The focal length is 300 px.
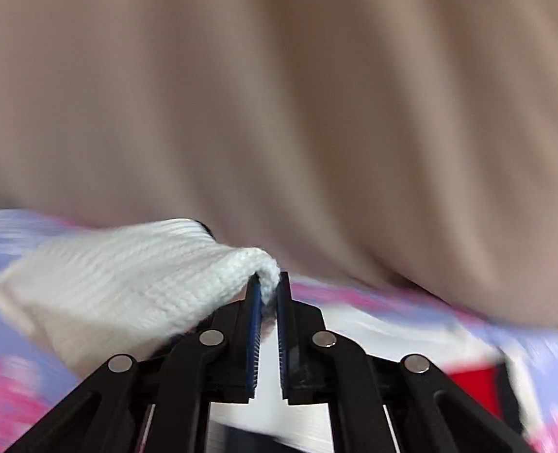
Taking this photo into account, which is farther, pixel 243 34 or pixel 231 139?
pixel 231 139

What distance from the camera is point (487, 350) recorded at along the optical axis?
1.189 ft

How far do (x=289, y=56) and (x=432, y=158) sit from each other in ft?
0.560

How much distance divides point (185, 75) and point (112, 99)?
96 millimetres

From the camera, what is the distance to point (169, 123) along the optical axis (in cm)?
30.2

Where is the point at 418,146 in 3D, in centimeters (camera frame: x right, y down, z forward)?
(13.5, -7.5, 25.6)

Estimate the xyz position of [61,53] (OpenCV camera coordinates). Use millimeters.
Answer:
(-253, -198, 231)

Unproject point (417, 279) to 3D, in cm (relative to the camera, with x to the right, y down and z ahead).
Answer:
(20.7, 8.1, 40.5)

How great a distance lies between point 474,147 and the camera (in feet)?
0.815

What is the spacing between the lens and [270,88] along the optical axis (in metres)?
0.268

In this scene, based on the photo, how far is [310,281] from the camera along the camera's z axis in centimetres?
43.5

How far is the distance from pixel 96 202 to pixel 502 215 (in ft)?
1.776

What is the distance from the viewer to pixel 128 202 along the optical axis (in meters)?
0.368

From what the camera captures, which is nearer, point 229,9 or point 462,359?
point 229,9

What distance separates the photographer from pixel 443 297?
0.417 meters

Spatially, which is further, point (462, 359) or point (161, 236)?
point (462, 359)

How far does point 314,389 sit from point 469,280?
40.0 cm

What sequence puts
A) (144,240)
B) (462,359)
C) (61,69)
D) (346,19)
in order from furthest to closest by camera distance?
(462,359), (61,69), (346,19), (144,240)

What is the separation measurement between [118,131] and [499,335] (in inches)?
26.36

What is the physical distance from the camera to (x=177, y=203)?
1.226 ft

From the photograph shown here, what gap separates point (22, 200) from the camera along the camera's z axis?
0.330m

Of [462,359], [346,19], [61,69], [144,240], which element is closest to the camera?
[144,240]

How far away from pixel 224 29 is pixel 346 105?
0.138 m
